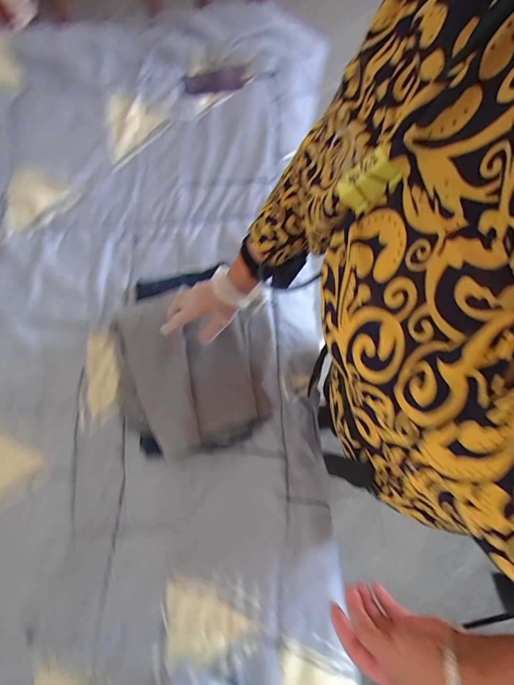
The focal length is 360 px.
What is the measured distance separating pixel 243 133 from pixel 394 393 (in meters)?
0.818

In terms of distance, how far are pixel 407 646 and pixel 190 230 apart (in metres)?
0.770

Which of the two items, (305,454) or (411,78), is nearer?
(411,78)

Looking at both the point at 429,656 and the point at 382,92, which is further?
the point at 429,656

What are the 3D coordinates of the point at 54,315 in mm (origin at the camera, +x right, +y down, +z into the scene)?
(-424, -56, 756)

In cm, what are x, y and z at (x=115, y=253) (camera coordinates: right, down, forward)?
(-31.3, -19.8, 80.2)

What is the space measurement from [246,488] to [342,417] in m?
0.357

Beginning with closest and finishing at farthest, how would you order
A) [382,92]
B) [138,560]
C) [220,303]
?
[382,92]
[220,303]
[138,560]

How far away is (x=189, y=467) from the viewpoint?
2.220ft

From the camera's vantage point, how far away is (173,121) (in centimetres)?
86.8

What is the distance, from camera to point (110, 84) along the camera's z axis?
0.880 metres

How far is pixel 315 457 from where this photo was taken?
70.0cm

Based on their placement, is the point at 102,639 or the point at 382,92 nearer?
the point at 382,92

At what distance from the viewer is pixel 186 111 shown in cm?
87.9

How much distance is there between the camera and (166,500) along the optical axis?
657 mm

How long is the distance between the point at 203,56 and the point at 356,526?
4.687 feet

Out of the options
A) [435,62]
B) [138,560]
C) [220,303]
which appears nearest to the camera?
[435,62]

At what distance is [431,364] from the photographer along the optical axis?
20.3cm

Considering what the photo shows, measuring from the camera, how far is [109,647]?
1.984 feet

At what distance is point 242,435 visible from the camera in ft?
2.223

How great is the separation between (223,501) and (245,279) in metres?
0.412

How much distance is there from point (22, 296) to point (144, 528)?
0.529m

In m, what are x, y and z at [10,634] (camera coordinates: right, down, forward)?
(-0.424, 0.502, 0.616)
